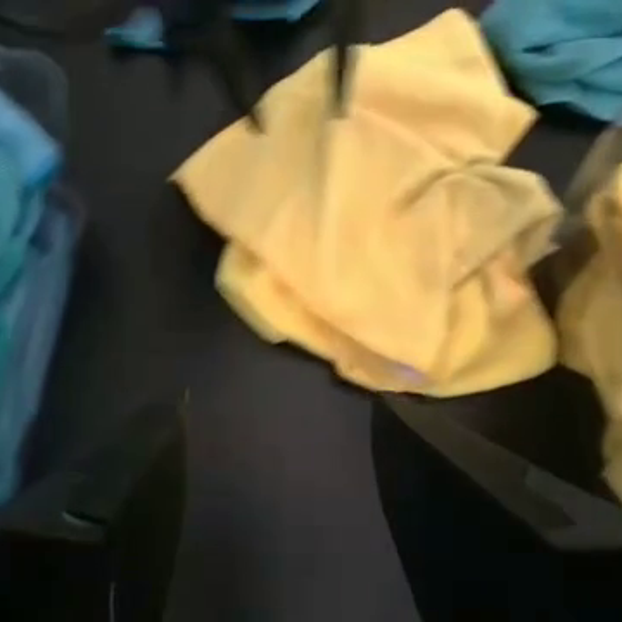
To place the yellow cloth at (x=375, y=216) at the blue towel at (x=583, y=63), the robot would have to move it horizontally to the right in the image.
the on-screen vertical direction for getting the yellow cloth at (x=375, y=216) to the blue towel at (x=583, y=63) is up
